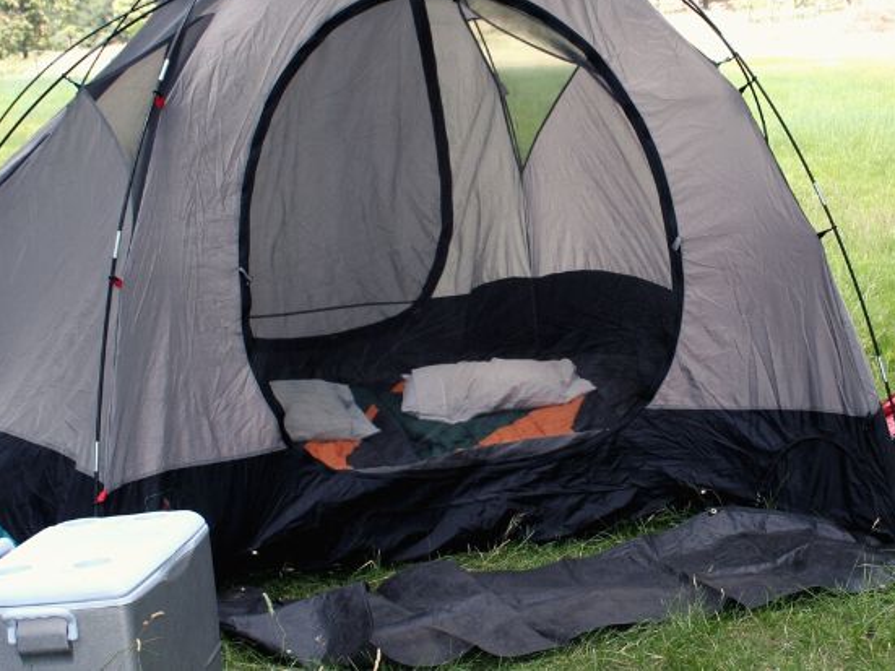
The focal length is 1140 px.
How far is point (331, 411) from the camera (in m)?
4.184
